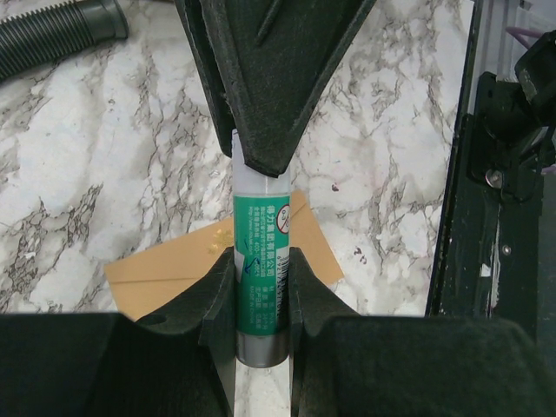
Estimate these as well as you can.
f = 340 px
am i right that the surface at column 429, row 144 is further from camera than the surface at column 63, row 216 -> Yep
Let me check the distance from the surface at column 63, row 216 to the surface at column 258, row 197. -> 30.8 cm
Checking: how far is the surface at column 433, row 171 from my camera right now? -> 44.8 cm
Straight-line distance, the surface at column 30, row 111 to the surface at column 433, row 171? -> 48.3 cm
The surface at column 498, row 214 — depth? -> 44.2 cm
